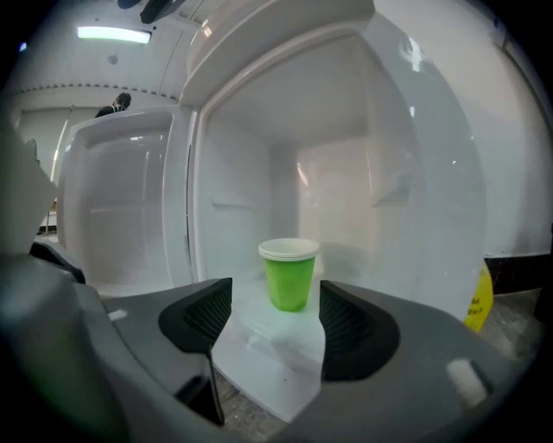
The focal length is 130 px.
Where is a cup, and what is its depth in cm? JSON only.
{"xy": [288, 275], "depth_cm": 12.9}
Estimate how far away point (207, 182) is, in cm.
18.1
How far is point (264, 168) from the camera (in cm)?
27.6
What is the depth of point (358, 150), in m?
0.184
